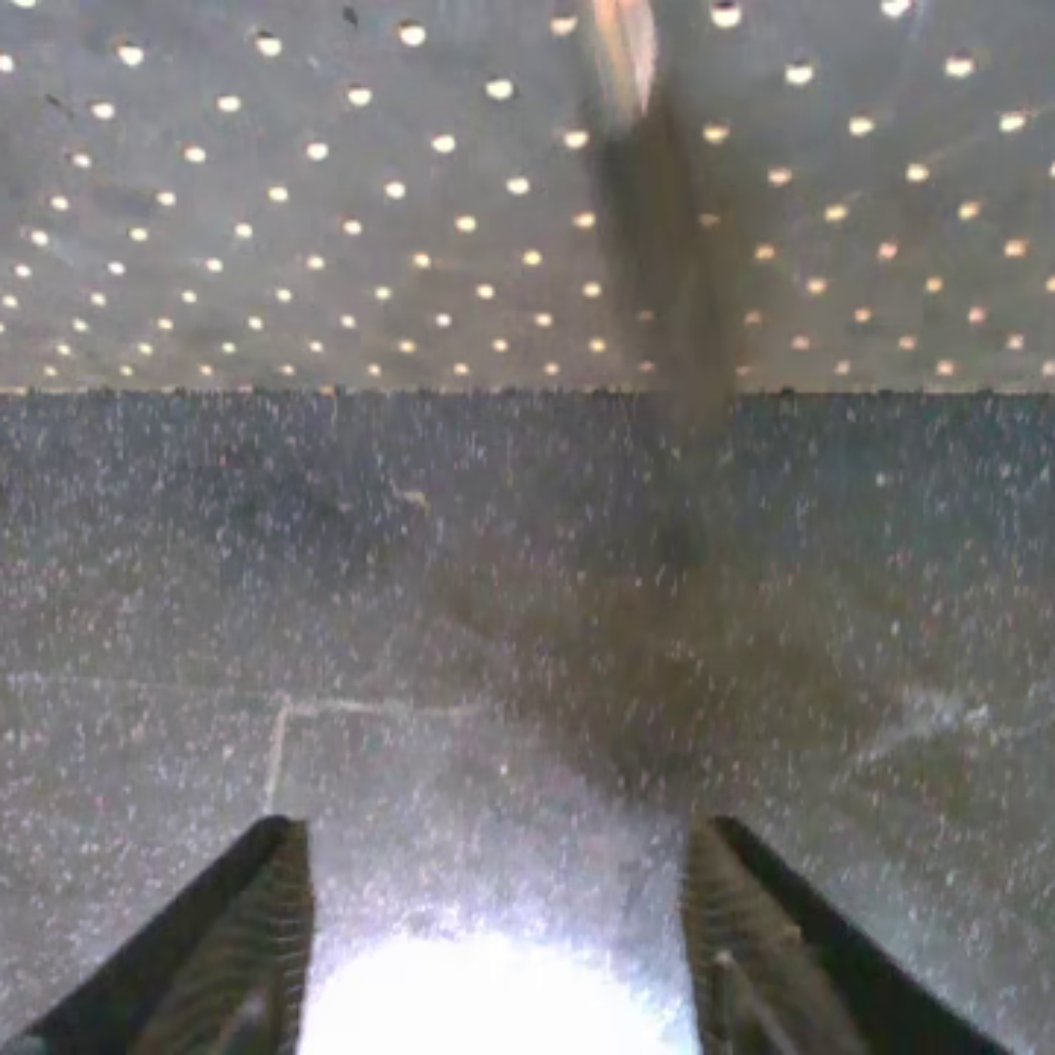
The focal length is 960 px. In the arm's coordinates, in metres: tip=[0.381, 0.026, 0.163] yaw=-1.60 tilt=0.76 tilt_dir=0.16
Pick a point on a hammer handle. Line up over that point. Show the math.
Hammer handle: pixel (625, 51)
Spot straight below the gripper: (605, 806)
Offset right in the image ≈ 0.012 m
Offset up in the image ≈ 0.127 m
Image right, in the arm's axes = (cos(yaw), sin(yaw)) = (cos(-1.60), sin(-1.60)) = (-0.029, -1.000)
Image up, in the arm's axes = (-sin(yaw), cos(yaw)) = (1.000, -0.029)
Move = offset right · image right + offset up · image up = 0.012 · (-0.029, -1.000) + 0.127 · (1.000, -0.029) = (0.127, -0.016) m
Goal = tip + move = (0.381, 0.026) + (0.127, -0.016) = (0.508, 0.010) m
Distance to move = √(0.127² + (-0.016)²) = 0.128 m
Lined up already (within 0.02 m)? 0.128 ≥ 0.02, so no
